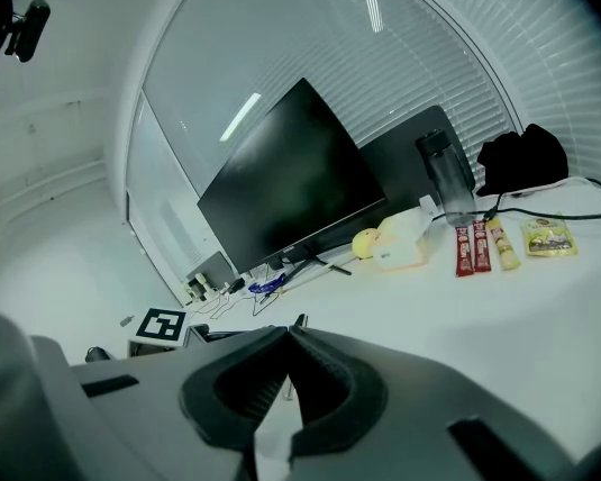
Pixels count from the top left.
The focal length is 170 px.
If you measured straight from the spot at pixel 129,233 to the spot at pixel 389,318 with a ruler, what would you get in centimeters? distance from the spot at pixel 129,233 to the spot at pixel 389,318 is roughly 339.8 centimetres
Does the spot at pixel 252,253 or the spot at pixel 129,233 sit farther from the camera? Between the spot at pixel 129,233 and the spot at pixel 252,253, the one that lies farther from the camera is the spot at pixel 129,233.
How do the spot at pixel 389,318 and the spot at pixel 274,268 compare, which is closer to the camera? The nearer to the camera, of the spot at pixel 389,318 and the spot at pixel 274,268, is the spot at pixel 389,318.
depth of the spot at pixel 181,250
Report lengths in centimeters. The camera sees the spot at pixel 181,250 at a depth of 134.0 centimetres.
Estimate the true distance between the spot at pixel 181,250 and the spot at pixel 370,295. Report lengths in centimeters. As the crow flies, the spot at pixel 181,250 to the spot at pixel 370,295 is 160.1 centimetres.
